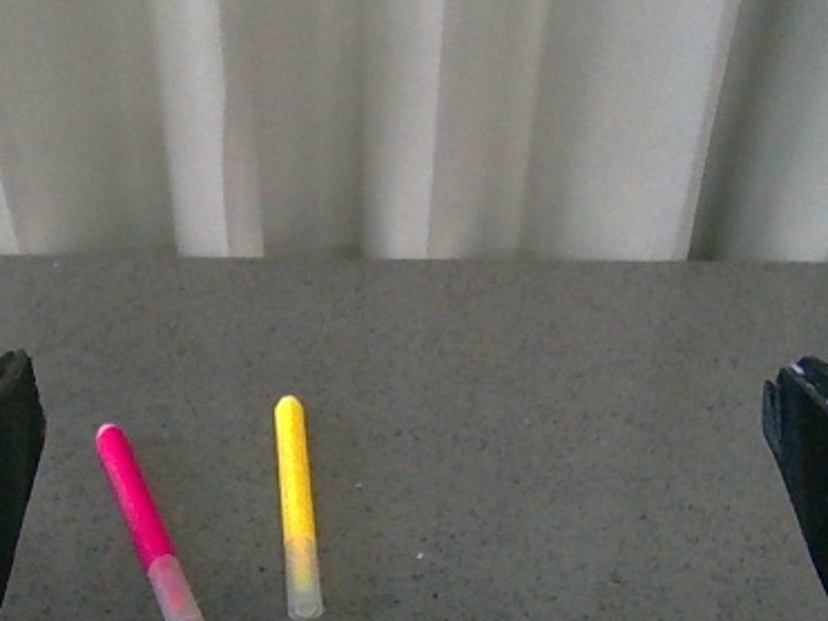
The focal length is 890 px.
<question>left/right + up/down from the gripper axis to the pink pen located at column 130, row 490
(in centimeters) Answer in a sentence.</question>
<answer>Move the gripper 10 centimeters left and 28 centimeters down.</answer>
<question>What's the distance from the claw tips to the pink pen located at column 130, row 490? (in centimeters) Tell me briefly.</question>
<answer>38 centimeters.</answer>
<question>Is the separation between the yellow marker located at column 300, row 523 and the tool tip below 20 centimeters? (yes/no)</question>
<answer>no</answer>
